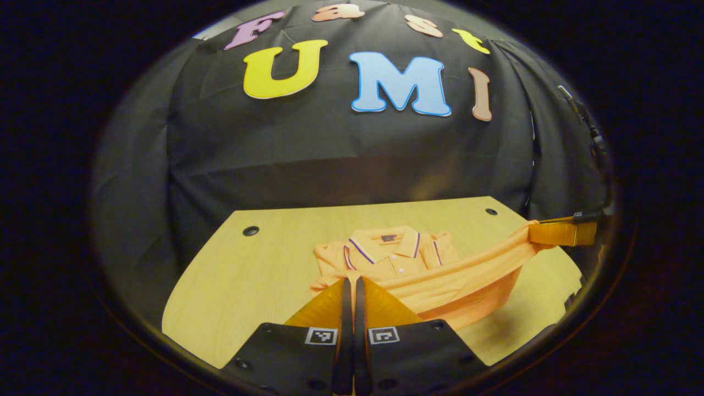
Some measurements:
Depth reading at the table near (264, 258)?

Looks like 15.0 inches.

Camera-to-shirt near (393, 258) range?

That's 14.8 inches.

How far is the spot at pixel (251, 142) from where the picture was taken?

Close to 20.7 inches.

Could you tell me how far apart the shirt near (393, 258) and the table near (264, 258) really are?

Roughly 12.4 inches in a straight line.

